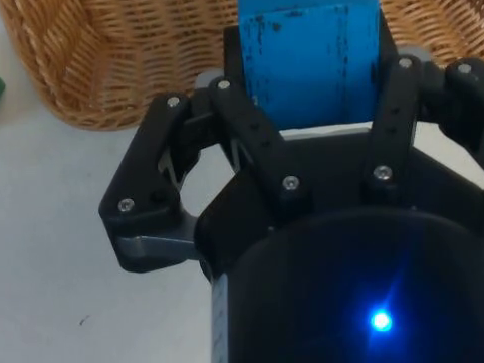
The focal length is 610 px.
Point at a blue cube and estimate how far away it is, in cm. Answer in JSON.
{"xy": [308, 13], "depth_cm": 18.5}
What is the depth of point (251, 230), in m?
0.136
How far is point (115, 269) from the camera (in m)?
0.513
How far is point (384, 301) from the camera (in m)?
0.106
